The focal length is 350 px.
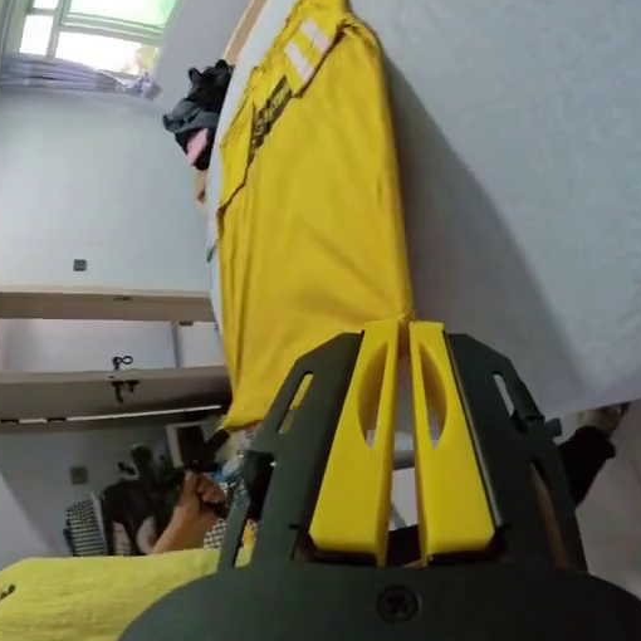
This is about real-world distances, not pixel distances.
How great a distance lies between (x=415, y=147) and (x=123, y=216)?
420.1 cm

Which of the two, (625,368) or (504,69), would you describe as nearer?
(625,368)

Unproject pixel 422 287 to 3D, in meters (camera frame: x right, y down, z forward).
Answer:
(0.108, -0.037, 0.364)

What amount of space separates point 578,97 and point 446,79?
0.573ft

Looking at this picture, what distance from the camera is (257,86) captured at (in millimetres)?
922

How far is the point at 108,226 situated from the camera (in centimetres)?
357.3

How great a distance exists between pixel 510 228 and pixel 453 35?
0.916 ft

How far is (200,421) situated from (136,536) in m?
0.959

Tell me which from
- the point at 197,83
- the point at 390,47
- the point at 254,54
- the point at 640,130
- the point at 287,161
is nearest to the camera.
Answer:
the point at 640,130

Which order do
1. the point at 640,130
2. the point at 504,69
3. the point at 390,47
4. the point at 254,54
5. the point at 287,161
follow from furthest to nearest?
the point at 254,54 > the point at 287,161 > the point at 390,47 > the point at 504,69 > the point at 640,130

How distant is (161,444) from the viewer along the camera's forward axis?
2494 millimetres

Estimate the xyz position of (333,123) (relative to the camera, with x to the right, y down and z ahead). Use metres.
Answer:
(0.008, -0.318, 0.528)

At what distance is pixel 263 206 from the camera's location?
747 millimetres

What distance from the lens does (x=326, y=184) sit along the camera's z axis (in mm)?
519

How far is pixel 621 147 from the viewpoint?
18.3 centimetres

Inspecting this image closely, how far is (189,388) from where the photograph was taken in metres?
2.424

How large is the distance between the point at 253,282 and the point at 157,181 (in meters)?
4.210

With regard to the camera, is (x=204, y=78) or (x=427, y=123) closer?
(x=427, y=123)

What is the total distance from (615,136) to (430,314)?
0.802ft

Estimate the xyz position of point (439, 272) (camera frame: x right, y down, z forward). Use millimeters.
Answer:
(120, -51, 345)

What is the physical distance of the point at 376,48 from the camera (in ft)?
1.468

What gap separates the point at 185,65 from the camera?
4.334 meters

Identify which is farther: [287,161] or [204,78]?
[204,78]
